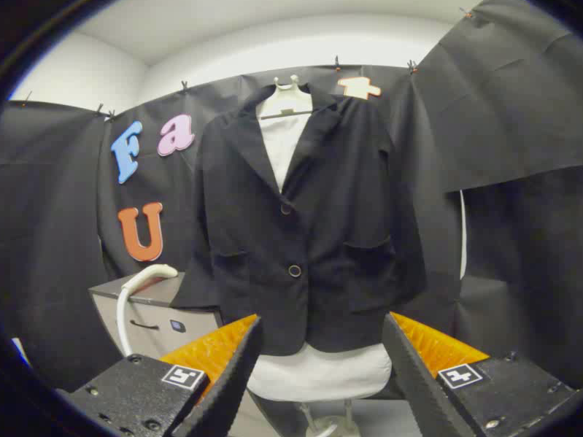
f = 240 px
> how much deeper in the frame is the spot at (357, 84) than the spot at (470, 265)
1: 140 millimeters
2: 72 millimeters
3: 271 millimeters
1
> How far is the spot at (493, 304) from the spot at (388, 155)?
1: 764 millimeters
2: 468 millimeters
1
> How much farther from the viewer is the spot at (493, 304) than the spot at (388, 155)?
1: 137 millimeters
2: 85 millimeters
1
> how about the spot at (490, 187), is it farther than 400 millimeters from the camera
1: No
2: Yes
2
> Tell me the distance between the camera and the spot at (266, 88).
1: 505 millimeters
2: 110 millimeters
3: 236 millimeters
1
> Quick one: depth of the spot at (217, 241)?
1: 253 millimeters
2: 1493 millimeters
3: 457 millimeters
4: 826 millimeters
3
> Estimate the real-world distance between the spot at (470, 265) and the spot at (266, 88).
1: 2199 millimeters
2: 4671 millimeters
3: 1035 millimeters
3
